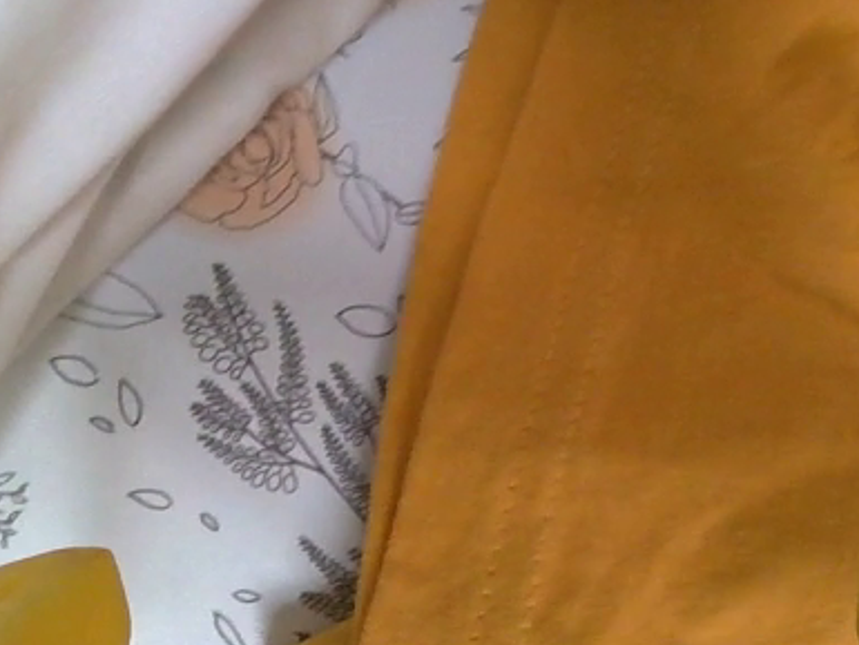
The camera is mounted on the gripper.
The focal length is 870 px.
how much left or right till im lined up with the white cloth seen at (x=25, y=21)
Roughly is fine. left: 5 cm
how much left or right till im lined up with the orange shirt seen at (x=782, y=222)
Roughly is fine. right: 5 cm
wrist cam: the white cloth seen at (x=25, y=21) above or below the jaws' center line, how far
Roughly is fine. up: 6 cm
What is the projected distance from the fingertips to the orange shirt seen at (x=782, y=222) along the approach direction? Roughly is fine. roughly 6 cm
